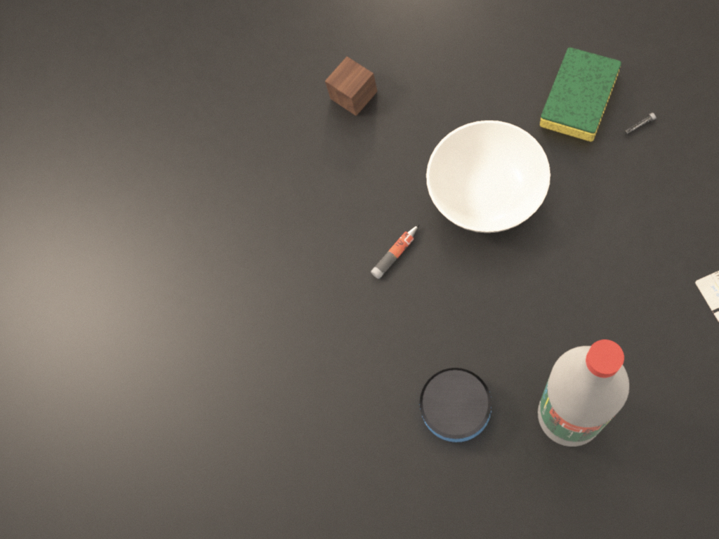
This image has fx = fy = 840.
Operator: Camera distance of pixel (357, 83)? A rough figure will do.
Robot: About 1137 millimetres from the camera.
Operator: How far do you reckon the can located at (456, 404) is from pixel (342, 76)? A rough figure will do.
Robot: Roughly 471 millimetres in a straight line.
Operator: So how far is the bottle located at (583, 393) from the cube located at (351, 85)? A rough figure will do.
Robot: It's about 552 millimetres.
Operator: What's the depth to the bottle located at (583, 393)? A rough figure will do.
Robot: That's 787 millimetres.
